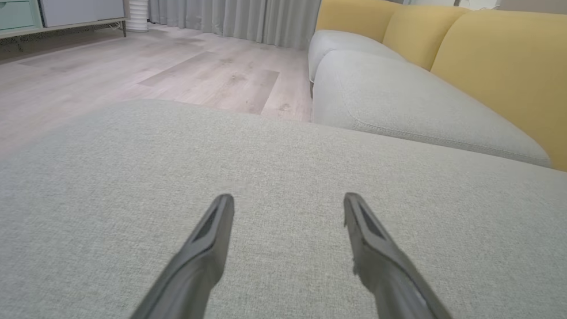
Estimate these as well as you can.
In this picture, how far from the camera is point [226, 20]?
About 3612 mm.
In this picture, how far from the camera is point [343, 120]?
About 713 mm.
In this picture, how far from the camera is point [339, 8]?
About 2642 mm.
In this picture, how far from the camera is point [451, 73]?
About 1346 mm.
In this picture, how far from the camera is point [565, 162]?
About 676 mm.
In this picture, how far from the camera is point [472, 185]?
About 347 mm.
